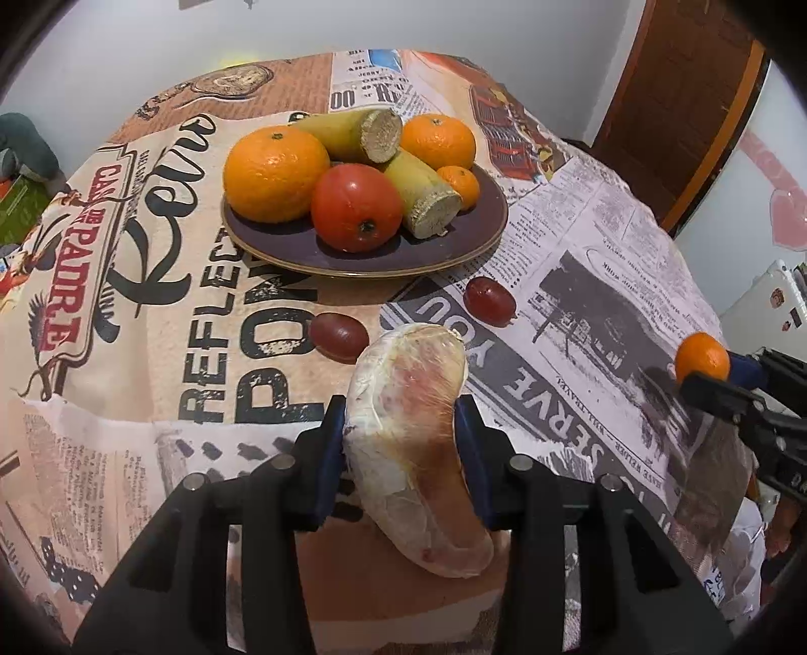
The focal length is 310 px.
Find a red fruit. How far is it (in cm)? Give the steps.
Position in the image: (488, 301)
Edge pixels: (466, 285), (512, 318)
Size in pixels = sqrt((512 - 466)^2 + (318 - 285)^2) = 57 px
True size: about 2.9 cm
Depth = focal length * true size / size in pixels = 310 * 2.9 / 57 = 15.8 cm
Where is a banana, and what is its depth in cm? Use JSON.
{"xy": [359, 135], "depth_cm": 14.4}
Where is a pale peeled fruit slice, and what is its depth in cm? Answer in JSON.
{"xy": [410, 376], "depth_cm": 11.5}
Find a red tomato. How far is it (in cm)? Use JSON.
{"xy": [357, 208], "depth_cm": 13.7}
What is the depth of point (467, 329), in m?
0.15
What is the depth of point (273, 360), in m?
0.14
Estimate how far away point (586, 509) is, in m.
0.06
